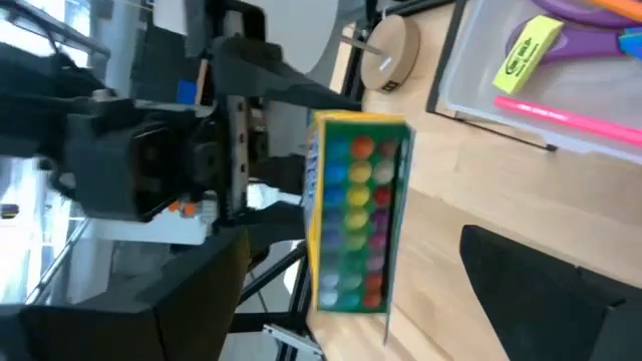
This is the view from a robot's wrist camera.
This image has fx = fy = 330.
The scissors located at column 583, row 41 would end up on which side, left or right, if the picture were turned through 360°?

right

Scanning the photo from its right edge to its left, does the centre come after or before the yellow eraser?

after

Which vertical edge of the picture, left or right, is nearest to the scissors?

right

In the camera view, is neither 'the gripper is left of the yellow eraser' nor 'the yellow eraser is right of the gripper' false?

yes

